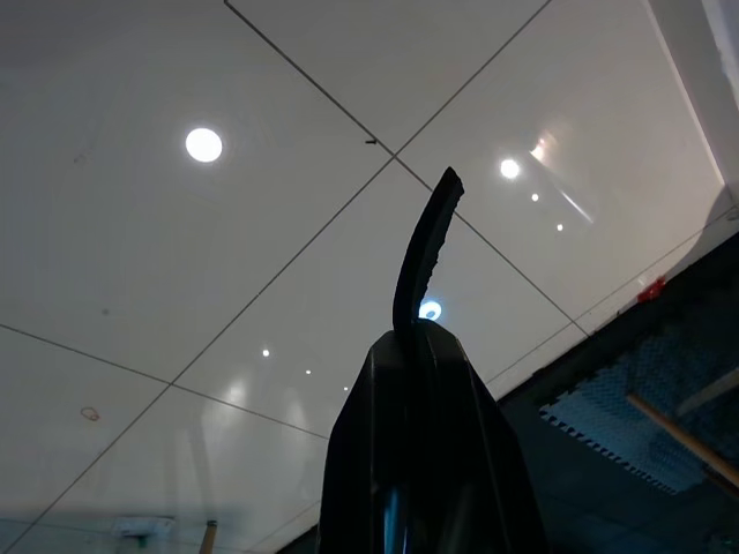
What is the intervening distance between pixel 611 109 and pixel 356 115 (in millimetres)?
447

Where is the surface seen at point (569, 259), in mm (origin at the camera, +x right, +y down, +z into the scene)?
(417, -27, 972)

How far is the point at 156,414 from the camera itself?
39.47 inches

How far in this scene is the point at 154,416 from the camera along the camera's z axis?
3.294ft

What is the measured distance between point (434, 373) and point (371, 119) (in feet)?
2.238

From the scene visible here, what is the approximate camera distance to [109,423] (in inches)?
38.75

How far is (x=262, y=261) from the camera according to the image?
0.829 m

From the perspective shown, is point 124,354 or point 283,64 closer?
point 283,64

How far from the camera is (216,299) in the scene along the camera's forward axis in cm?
85.3

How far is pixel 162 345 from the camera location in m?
0.890

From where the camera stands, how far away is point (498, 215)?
2.861ft

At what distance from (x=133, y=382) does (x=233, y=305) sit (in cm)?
28.2

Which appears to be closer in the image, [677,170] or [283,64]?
[283,64]

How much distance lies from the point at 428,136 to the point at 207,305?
49.4 cm

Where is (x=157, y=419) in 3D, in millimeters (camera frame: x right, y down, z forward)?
(-462, 321, 1013)

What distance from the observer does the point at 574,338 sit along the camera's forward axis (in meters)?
1.152

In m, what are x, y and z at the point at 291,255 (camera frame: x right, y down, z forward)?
(-0.140, -0.029, 0.834)

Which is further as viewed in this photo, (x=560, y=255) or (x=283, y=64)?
(x=560, y=255)

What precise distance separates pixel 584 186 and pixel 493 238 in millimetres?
192

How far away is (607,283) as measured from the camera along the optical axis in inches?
41.24

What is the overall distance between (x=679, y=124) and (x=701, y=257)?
0.422 metres
